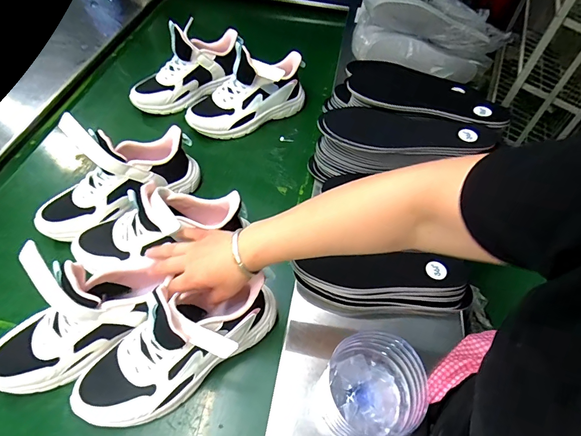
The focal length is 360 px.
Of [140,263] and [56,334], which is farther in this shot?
[140,263]

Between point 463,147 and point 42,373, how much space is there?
628 mm

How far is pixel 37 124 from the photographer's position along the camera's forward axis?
0.749 meters

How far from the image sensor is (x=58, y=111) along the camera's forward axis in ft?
2.603

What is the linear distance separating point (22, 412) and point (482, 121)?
0.744 metres

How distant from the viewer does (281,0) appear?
1.154 m

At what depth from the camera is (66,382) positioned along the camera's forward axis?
448mm

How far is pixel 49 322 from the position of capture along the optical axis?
0.432 meters

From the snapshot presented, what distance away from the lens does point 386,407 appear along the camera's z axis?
16.36 inches

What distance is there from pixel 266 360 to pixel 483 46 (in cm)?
81.5

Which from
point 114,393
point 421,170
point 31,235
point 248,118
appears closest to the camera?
point 421,170

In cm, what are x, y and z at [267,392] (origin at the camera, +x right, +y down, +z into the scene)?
(-3.0, 22.4, 46.1)

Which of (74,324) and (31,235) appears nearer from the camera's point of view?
(74,324)

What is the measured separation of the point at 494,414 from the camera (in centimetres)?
20.7

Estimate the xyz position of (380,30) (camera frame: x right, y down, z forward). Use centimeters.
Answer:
(20.6, -42.9, 82.3)

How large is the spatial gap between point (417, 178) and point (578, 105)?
165.2cm

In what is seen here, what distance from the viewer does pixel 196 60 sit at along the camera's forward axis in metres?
0.732

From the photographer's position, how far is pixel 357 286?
18.48 inches

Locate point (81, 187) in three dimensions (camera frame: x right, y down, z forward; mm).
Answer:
(-323, -48, 555)

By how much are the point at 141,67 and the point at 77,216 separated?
826mm

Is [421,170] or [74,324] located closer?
[421,170]

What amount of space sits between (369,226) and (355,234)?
0.056 feet

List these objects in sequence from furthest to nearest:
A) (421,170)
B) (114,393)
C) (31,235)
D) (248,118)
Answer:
1. (248,118)
2. (31,235)
3. (114,393)
4. (421,170)
